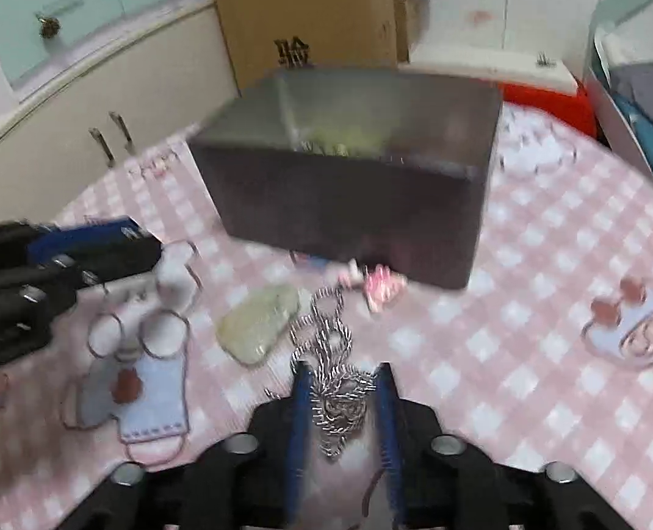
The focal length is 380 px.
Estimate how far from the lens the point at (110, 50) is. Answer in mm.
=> 639 millimetres.
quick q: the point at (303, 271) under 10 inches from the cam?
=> Yep.
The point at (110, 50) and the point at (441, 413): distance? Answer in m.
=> 0.909 metres.
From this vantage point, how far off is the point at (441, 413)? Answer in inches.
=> 5.2 inches.
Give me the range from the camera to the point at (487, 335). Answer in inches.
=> 6.0 inches.
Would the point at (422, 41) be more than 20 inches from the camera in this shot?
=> Yep.
